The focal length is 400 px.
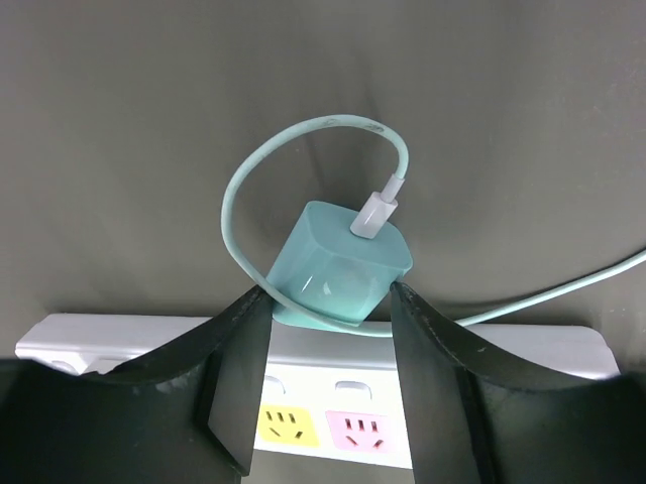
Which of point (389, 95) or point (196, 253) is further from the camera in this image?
point (196, 253)

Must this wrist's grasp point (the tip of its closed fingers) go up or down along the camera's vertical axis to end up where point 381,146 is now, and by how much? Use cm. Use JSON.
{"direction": "up", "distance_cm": 5.4}

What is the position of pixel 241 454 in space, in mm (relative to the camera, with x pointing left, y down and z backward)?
(22, 55, -101)

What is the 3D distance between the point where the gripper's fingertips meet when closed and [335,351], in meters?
0.04

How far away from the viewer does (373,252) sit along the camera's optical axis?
138 mm

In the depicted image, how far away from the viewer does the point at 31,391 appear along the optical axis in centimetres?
3.6

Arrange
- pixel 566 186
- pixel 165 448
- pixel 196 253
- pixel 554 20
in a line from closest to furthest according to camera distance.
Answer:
pixel 165 448 → pixel 554 20 → pixel 566 186 → pixel 196 253

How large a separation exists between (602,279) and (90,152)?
0.22m

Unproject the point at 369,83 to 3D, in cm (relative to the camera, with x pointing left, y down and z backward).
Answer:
(-1.4, -5.3, -13.1)

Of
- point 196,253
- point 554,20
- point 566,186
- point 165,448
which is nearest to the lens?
point 165,448

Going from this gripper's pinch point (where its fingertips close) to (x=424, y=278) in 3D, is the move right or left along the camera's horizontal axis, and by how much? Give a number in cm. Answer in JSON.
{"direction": "right", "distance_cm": 4.0}

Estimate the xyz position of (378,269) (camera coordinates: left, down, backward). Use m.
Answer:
(-0.017, 0.009, -0.136)

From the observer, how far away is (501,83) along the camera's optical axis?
0.399 ft

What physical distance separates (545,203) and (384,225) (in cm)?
5.8

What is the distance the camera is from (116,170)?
175 millimetres

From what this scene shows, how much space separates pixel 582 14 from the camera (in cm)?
10.8

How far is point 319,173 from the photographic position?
15.3cm

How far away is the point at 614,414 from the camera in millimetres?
35

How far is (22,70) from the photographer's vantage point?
0.518 ft

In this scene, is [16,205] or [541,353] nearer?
[541,353]

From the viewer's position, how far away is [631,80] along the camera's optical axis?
11.4 cm

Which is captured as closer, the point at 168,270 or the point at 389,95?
the point at 389,95

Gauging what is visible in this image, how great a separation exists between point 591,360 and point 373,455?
112mm

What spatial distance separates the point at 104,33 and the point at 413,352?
15.3 cm

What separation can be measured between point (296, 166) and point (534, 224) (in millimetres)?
92

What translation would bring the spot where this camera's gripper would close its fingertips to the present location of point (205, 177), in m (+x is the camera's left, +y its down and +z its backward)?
(0.053, -0.047, -0.017)

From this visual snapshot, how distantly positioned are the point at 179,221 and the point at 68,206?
0.06 metres
